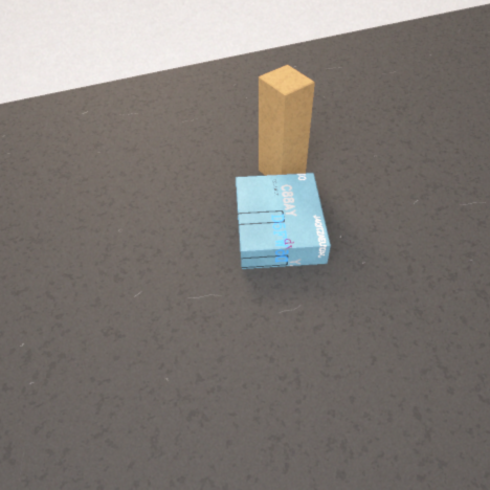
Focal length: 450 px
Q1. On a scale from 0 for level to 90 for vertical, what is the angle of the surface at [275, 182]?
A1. 0 degrees

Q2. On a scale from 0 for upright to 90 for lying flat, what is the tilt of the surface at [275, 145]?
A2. 0 degrees

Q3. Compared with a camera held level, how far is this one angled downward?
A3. 51 degrees

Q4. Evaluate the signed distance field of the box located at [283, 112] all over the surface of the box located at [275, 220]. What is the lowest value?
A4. 0.6 cm

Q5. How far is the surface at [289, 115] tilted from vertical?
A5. 0 degrees

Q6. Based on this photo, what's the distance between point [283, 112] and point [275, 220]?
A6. 8.2 cm

